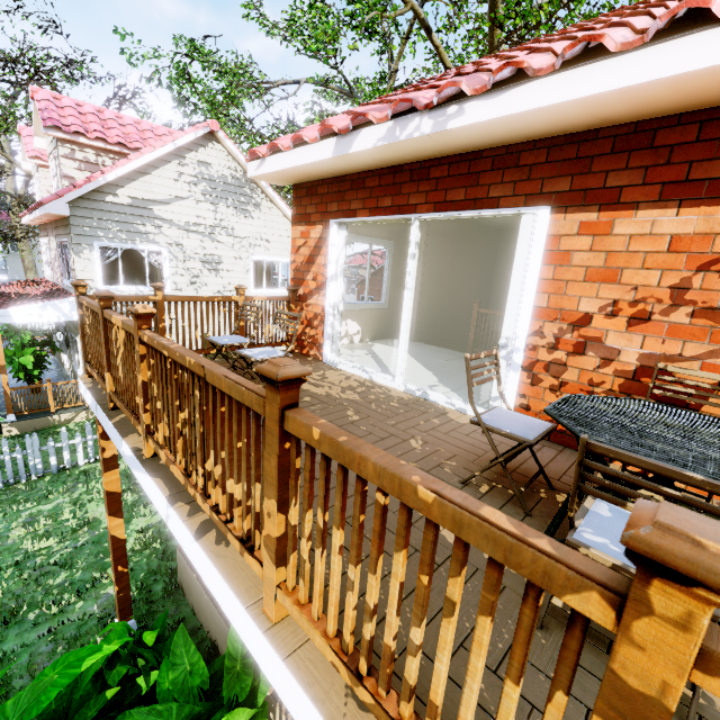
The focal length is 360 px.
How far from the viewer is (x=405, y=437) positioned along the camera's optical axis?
3.30 m

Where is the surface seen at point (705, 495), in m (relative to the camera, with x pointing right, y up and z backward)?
(2.60, -1.02, -2.71)

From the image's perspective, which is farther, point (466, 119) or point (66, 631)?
point (66, 631)

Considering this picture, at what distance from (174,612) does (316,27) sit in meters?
27.3

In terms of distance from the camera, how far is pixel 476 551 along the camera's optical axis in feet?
6.48

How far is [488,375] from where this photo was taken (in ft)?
18.7

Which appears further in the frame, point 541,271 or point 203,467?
point 541,271

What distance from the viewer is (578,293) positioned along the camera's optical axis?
3.14 m

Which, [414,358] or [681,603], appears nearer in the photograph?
[681,603]

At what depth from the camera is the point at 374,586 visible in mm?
1062

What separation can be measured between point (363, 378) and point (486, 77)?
346cm

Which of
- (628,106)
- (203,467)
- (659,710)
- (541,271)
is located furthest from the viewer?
(541,271)

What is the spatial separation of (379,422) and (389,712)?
8.41 ft

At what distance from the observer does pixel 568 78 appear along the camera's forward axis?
2.48 metres

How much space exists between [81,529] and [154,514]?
124 cm

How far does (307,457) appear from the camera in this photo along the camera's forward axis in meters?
1.22

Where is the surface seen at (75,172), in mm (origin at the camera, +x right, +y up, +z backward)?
(-8076, 5325, -10234)

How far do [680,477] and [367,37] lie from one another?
2866 cm

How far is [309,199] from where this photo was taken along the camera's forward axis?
5508 mm

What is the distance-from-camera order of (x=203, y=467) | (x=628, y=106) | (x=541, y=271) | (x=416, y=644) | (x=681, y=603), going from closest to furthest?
1. (x=681, y=603)
2. (x=416, y=644)
3. (x=203, y=467)
4. (x=628, y=106)
5. (x=541, y=271)

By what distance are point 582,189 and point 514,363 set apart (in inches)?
63.2

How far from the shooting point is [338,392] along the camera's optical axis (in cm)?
438

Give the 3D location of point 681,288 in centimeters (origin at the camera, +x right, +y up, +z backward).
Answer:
(238, 53, -267)
